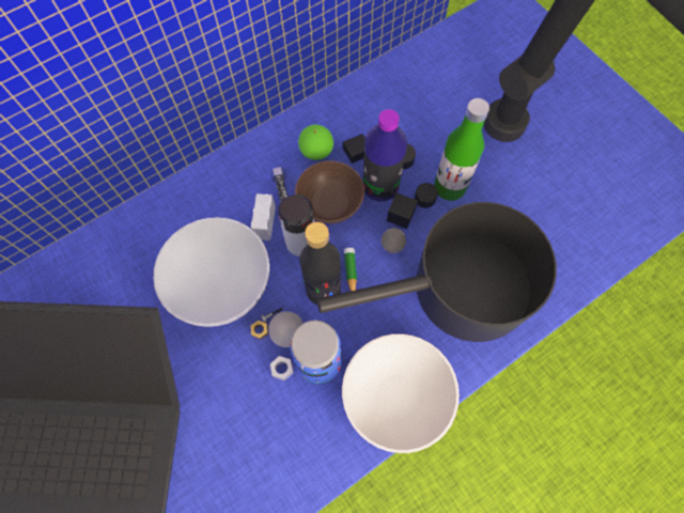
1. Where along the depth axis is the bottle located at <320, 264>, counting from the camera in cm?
76.8 centimetres
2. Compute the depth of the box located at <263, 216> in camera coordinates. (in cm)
92.8 centimetres
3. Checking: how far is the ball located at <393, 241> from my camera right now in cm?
91.8 centimetres
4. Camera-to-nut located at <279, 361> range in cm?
86.9 centimetres
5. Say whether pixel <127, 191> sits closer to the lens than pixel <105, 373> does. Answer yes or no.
no
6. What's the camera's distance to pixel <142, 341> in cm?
76.4 centimetres
